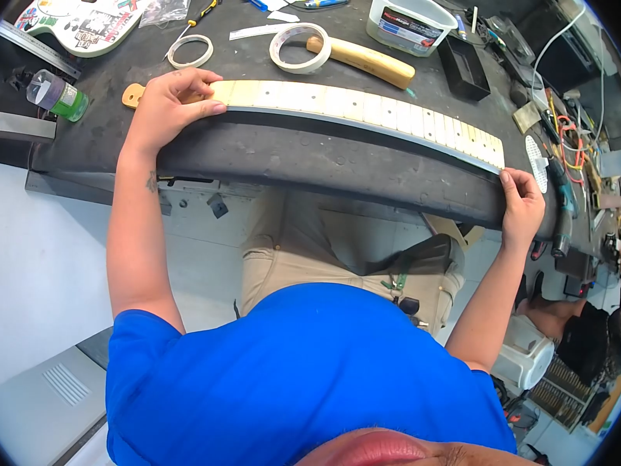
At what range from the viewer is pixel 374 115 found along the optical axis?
278 millimetres

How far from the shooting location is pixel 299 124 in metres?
0.30

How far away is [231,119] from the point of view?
301 millimetres

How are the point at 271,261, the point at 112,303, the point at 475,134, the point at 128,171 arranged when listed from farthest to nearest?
1. the point at 271,261
2. the point at 475,134
3. the point at 112,303
4. the point at 128,171

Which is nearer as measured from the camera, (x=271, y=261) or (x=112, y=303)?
(x=112, y=303)

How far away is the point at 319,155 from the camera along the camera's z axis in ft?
1.00

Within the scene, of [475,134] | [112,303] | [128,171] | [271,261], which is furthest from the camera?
[271,261]

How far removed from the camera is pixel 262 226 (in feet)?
1.67

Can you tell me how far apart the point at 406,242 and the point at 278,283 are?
30.83 inches

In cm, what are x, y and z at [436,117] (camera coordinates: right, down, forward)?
(18.6, -16.8, 28.3)

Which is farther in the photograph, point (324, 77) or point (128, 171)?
point (324, 77)

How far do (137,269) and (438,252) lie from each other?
642mm

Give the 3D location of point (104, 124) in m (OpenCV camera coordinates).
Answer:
(-0.384, -0.205, 0.286)

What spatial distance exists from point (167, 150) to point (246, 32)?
24.8 centimetres

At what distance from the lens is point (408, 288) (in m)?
0.52

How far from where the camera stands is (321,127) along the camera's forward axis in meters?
0.30

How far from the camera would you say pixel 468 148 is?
0.934ft

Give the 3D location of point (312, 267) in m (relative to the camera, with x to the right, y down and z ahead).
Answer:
(0.003, 0.073, 0.503)

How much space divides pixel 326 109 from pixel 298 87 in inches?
1.93

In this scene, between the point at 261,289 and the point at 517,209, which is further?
the point at 261,289

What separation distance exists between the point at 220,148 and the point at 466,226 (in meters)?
1.01

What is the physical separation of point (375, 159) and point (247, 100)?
7.53 inches

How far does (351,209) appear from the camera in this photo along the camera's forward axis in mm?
993
